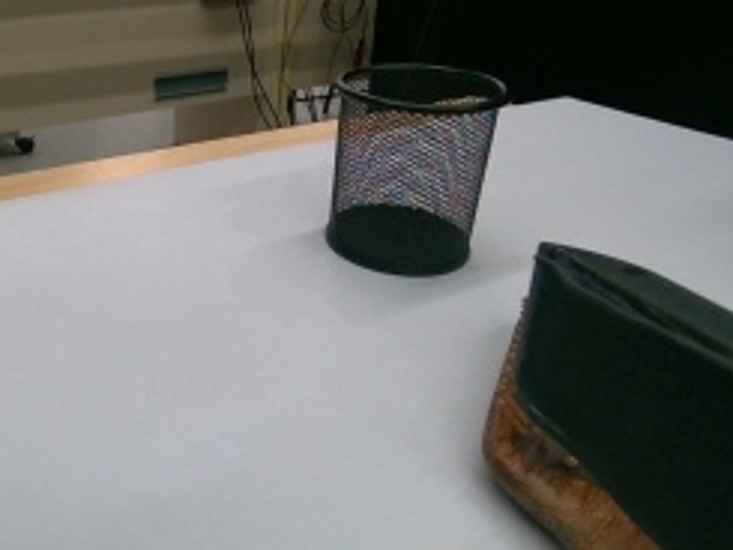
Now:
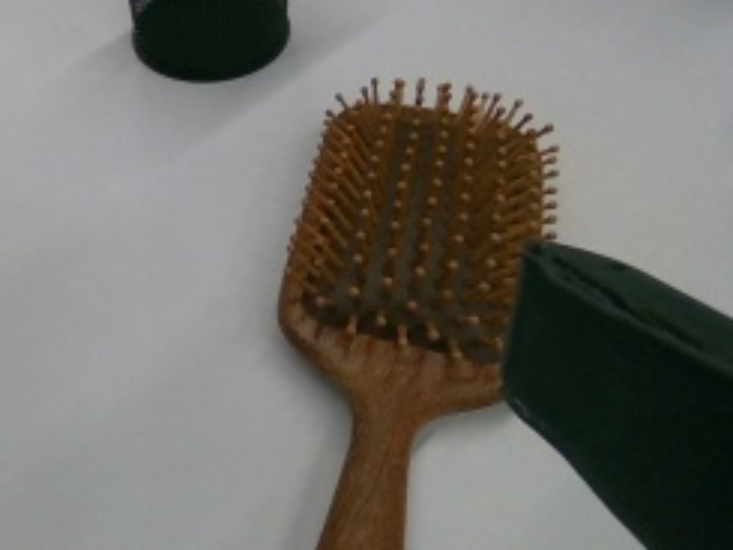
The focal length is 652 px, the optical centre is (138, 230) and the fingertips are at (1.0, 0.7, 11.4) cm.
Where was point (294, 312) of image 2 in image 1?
[503, 447]
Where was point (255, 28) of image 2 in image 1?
[443, 242]
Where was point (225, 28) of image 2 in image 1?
[416, 236]
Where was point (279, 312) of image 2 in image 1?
[484, 449]
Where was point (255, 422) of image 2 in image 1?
[459, 547]
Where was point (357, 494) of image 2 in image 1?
out of view
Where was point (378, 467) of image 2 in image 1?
out of view
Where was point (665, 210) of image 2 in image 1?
out of view
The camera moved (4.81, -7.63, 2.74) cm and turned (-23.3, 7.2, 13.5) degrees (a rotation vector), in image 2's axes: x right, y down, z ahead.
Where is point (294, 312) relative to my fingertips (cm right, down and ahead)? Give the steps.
Same point in image 1: (503, 447)
Lens distortion: small
Corrected for the turn = (503, 447) rotated by (23.3, -7.2, -13.5) degrees = (402, 98)
Parallax in y = 98 − 312 = -214 px
Pixels from centre = 98 − 230 = -132 px
Depth = (focal length × move down − pixels from centre × move ahead) / parallax = (652 × (-7.63) − (-132) × 2.74) / (-214) = (-4974.76 − (-361.68)) / (-214) = -4613.08 / (-214) = 21.6 cm
Right of the camera = (x − centre x) × depth / focal length = (294 − 138) × 21.6 / 652 = 5.2 cm
Down from the camera = (y − centre y) × depth / focal length = (312 − 230) × 21.6 / 652 = 2.7 cm
From the fingertips = (right, down, depth) − fingertips = (5.2, 2.7, 21.6) − (1.0, 0.7, 11.4) = (4.2, 2.0, 10.2) cm
Between the fingers? no
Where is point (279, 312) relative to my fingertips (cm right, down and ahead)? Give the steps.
Same point in image 1: (484, 449)
Lens distortion: small
Corrected for the turn = (484, 449) rotated by (23.3, -7.2, -13.5) degrees = (385, 104)
Parallax in y = 104 − 312 = -208 px
Pixels from centre = 104 − 230 = -126 px
Depth = (focal length × move down − pixels from centre × move ahead) / parallax = (652 × (-7.63) − (-126) × 2.74) / (-208) = (-4974.76 − (-345.24)) / (-208) = -4629.52 / (-208) = 22.3 cm
Right of the camera = (x − centre x) × depth / focal length = (279 − 138) × 22.3 / 652 = 4.8 cm
Down from the camera = (y − centre y) × depth / focal length = (312 − 230) × 22.3 / 652 = 2.8 cm
From the fingertips = (right, down, depth) − fingertips = (4.8, 2.8, 22.3) − (1.0, 0.7, 11.4) = (3.8, 2.1, 10.9) cm
Between the fingers? no
